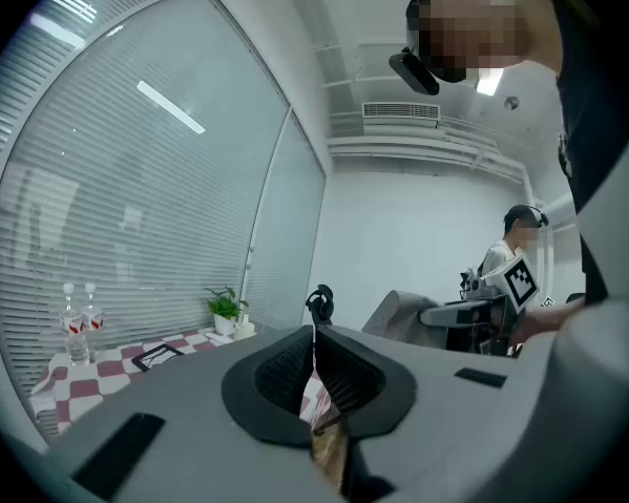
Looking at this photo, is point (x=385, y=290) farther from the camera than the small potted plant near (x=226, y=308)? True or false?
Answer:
true
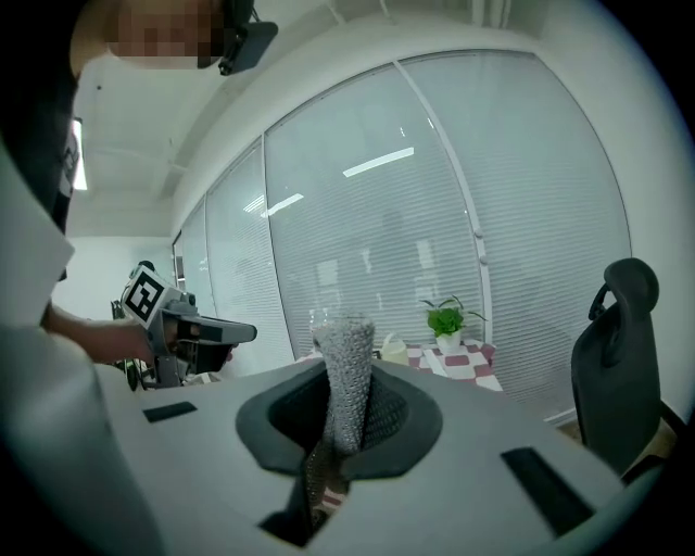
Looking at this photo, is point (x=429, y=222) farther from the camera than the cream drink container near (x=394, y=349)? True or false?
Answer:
true
